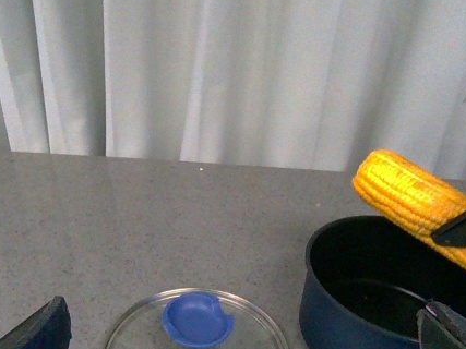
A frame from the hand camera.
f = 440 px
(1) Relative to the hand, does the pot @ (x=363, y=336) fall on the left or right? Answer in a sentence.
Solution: The pot @ (x=363, y=336) is positioned to the gripper's right.
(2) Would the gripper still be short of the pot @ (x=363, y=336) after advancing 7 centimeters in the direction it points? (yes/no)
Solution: Yes.
